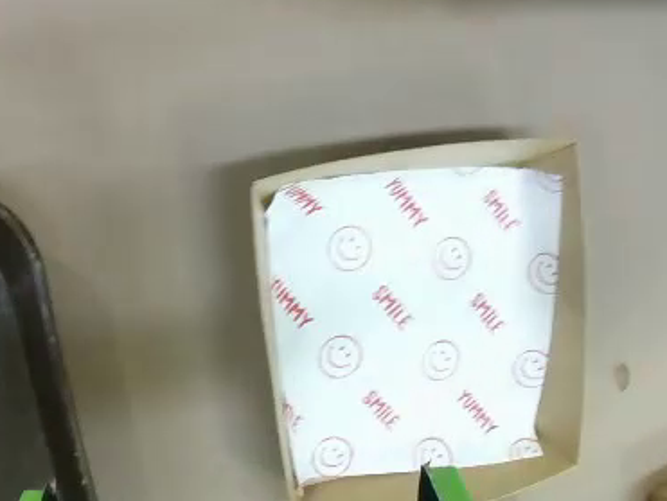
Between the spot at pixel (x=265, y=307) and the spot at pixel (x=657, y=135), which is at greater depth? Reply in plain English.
For the spot at pixel (x=265, y=307) versus the spot at pixel (x=657, y=135), the deeper object is the spot at pixel (x=657, y=135).
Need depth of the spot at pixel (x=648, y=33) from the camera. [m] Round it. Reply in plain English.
The distance between the lens and the spot at pixel (x=648, y=33) is 0.30 metres.
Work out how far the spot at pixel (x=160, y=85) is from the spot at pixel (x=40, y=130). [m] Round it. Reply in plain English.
Measured in 3D, the distance from the spot at pixel (x=160, y=85) to the spot at pixel (x=40, y=130) is 0.05 metres.
